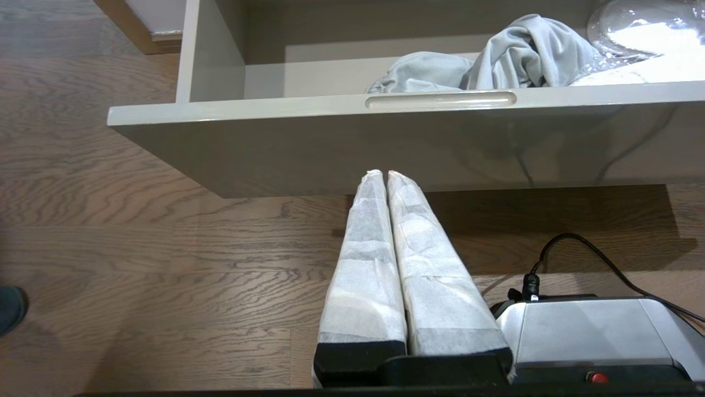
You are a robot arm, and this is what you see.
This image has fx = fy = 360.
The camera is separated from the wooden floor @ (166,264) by 880 millimeters.
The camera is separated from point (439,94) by 292 millimeters.
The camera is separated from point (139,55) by 1057 millimeters.
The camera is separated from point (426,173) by 419 millimeters.
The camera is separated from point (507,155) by 375 millimeters.
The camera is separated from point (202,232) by 899 millimeters.
